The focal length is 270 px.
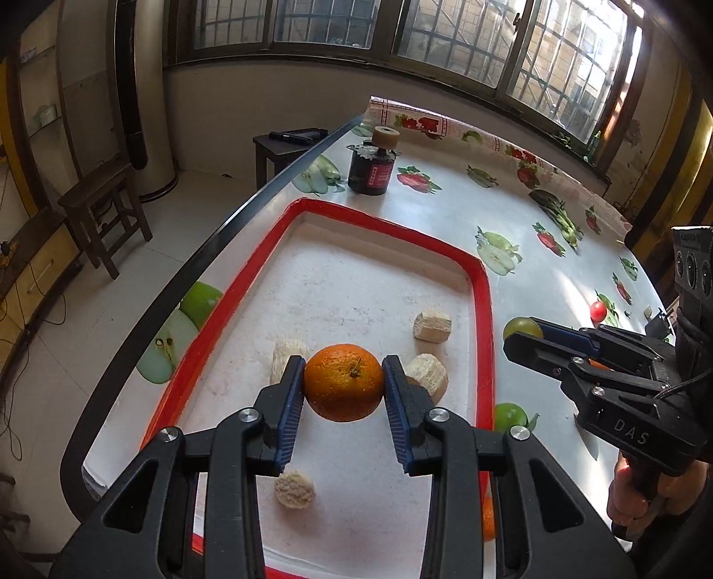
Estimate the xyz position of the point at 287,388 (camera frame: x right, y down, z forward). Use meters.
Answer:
(-0.021, 0.036, 0.097)

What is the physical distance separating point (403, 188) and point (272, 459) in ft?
1.293

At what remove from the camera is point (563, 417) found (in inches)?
7.45

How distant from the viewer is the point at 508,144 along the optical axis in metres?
0.450

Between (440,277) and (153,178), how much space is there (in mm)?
1880

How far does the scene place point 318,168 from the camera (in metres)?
0.340

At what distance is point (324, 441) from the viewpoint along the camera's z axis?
160 mm

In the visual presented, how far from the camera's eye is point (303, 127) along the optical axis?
1.323 m

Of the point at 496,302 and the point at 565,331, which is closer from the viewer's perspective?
the point at 565,331

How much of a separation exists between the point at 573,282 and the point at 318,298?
0.406 metres

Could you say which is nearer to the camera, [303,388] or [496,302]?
[303,388]

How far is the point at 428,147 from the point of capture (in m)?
0.524

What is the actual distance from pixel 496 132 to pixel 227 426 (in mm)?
1485

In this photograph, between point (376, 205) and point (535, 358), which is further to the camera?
point (376, 205)

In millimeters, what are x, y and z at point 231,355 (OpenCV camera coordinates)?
(-81, 46, 186)

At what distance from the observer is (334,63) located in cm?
100.2

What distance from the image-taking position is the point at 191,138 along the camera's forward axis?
146.8cm

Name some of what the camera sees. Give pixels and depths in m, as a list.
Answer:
- orange (343, 382): 0.104 m
- tray (483, 312): 0.230 m
